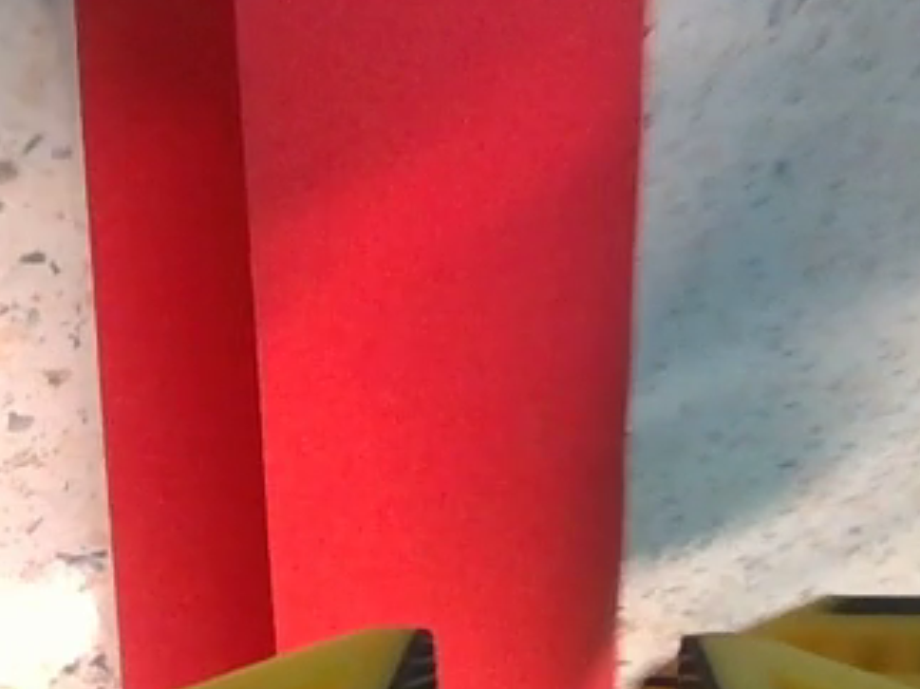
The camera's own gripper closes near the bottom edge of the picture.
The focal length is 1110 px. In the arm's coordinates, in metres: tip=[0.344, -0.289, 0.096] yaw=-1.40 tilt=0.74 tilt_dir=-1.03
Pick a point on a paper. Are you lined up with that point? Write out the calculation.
Paper: pixel (442, 160)
Going straight down, the gripper lands at: (171, 415)
Error right in the picture ≈ 0.042 m
Error up in the picture ≈ 0.033 m
Picture right, in the arm's axes = (cos(yaw), sin(yaw)) = (cos(-1.40), sin(-1.40)) = (0.170, -0.985)
Picture up, in the arm's axes = (-sin(yaw), cos(yaw)) = (0.985, 0.170)
Move = error right × picture right + error up × picture up = 0.042 × (0.170, -0.985) + 0.033 × (0.985, 0.170) = (0.040, -0.036) m
New position = tip + move = (0.344, -0.289) + (0.040, -0.036) = (0.384, -0.325) m
Length of the move = √(0.040² + (-0.036)²) = 0.054 m
Lined up (within 0.02 m)? 0.054 ≥ 0.02, so no
